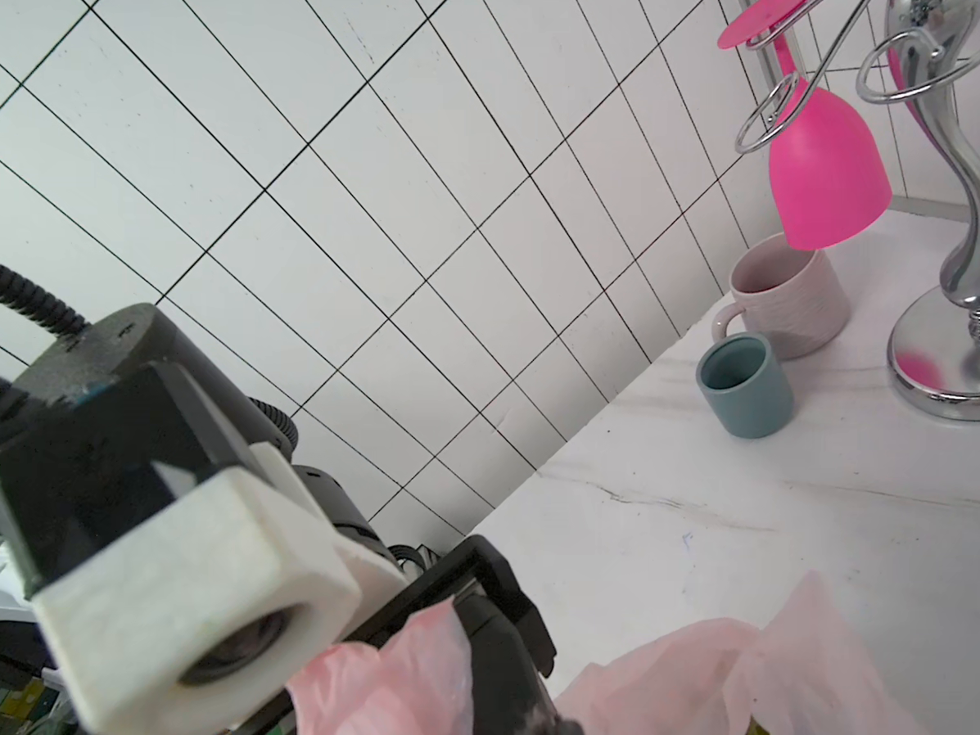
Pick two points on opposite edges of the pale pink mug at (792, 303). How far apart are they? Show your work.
Actual size ~ 12.2 cm
Endpoints: (730, 280), (845, 324)
Size in the image = sqrt((845 - 730)**2 + (324 - 280)**2) = 123 px
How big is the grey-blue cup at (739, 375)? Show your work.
Actual size ~ 9.8 cm
Endpoints: (723, 340), (768, 435)
Size in the image = sqrt((768 - 723)**2 + (435 - 340)**2) = 105 px
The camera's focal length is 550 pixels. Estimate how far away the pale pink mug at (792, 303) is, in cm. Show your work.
Depth = focal length * actual size / size in the image = 550 * 12.2 / 123 = 54.6 cm
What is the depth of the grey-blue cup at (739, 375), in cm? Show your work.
Depth = focal length * actual size / size in the image = 550 * 9.8 / 105 = 51.3 cm
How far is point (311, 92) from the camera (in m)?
0.515
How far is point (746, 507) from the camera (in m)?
0.514
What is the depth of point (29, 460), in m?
0.080
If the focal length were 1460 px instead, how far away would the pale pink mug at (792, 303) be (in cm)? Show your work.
Depth = focal length * actual size / size in the image = 1460 * 12.2 / 123 = 144.8 cm
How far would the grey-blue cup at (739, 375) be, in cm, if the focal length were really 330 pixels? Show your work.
Depth = focal length * actual size / size in the image = 330 * 9.8 / 105 = 30.8 cm
